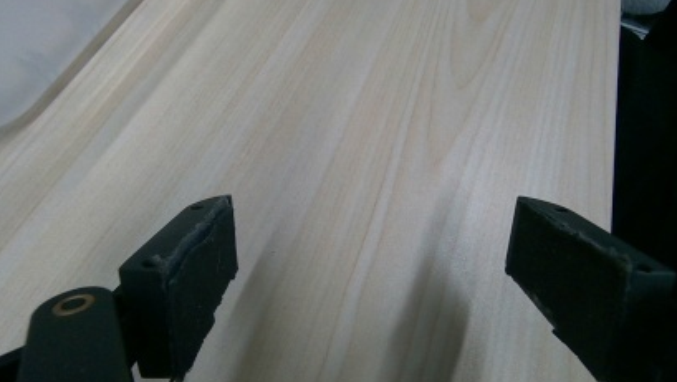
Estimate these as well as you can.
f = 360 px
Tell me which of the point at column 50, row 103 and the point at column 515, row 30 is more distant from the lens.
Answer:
The point at column 515, row 30.
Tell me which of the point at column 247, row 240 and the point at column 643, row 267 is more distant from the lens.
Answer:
The point at column 247, row 240.
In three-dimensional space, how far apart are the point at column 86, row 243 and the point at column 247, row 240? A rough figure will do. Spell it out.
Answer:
Fifty-one millimetres.
